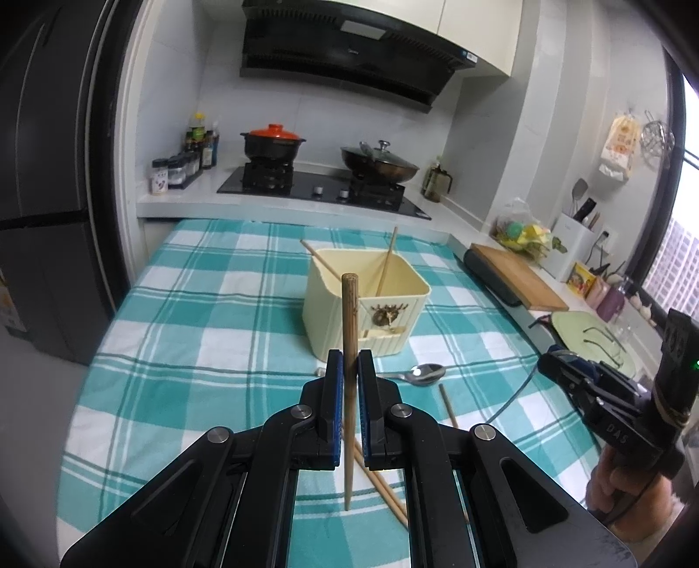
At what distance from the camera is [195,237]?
585 mm

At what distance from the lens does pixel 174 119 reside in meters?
0.68

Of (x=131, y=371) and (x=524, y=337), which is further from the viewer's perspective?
(x=524, y=337)

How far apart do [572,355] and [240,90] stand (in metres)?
1.35

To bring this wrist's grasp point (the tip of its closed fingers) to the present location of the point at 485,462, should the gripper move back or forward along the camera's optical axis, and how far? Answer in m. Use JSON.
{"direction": "back", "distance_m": 0.082}

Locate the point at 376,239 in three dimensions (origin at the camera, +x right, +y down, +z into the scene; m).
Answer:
(0.085, -0.146, 0.781)

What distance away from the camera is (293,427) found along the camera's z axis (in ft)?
0.22

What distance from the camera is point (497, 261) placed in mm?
692

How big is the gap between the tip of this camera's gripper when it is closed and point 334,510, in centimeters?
21.3

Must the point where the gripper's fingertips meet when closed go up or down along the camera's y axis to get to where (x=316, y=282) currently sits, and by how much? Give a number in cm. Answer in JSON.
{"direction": "up", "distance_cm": 4.5}

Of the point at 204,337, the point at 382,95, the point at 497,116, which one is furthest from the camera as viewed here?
the point at 382,95

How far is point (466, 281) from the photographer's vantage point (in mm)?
718

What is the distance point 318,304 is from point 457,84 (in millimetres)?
1403

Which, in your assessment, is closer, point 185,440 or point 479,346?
point 185,440

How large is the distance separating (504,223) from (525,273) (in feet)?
1.06

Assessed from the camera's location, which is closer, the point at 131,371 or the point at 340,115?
the point at 131,371

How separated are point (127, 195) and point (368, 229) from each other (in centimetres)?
72.4

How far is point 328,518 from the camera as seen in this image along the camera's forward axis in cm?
20.3

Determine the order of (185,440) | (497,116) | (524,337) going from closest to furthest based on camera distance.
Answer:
(185,440) < (524,337) < (497,116)

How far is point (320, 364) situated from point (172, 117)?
96.1cm

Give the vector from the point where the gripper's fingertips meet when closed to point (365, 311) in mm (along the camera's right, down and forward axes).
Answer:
(24, -7, 209)

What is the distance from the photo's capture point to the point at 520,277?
64.3cm

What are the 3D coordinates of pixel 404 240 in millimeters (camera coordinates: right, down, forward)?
(179, -152, 822)

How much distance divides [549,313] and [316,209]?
0.70m

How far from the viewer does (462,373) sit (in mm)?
421

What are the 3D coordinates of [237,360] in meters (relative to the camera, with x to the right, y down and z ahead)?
(-0.154, 0.100, 0.347)

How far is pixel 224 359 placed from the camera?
0.34m
